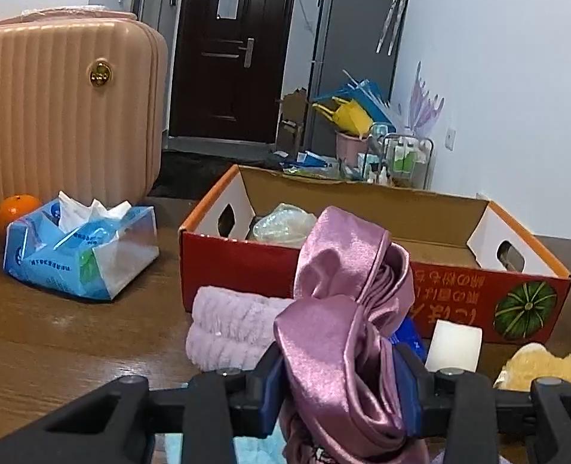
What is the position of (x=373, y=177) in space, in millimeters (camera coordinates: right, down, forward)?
(436, -273, 2194)

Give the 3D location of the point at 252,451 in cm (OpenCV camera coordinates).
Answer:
(-1.8, 10.5, 19.7)

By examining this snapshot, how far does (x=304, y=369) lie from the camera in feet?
0.389

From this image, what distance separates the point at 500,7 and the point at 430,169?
87.4 centimetres

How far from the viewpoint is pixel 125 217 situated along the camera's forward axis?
0.390 meters

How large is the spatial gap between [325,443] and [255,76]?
4.780 meters

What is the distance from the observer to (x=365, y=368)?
12.4 cm

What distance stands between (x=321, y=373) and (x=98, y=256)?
0.288 meters

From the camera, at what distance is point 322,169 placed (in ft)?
9.265

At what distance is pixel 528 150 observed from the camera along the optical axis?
120.6cm

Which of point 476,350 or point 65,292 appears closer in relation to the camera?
point 476,350

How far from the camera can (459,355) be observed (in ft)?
0.807

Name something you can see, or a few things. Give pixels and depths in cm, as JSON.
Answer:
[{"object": "open cardboard box", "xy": [523, 255], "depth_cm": 41.4}]

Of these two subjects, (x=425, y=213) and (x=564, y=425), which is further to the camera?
(x=425, y=213)

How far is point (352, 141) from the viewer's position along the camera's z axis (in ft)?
8.496

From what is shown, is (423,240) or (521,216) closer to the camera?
(423,240)

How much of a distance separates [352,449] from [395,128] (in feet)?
7.598

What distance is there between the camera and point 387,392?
0.380ft
